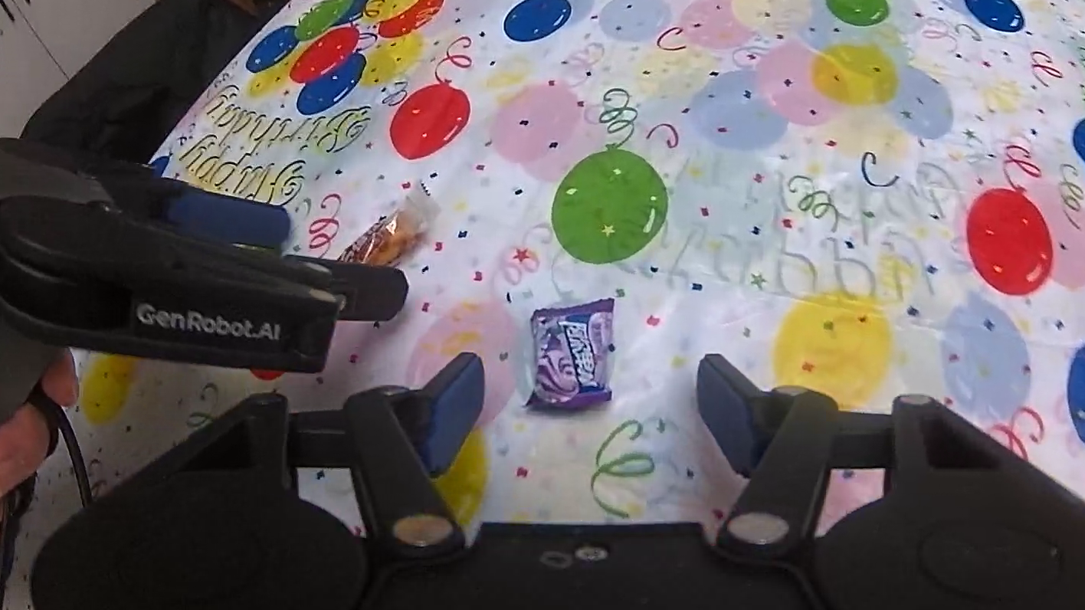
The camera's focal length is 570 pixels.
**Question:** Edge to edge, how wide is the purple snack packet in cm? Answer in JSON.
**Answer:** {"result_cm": 2.3}

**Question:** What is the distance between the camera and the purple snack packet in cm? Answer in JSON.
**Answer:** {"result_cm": 18.5}

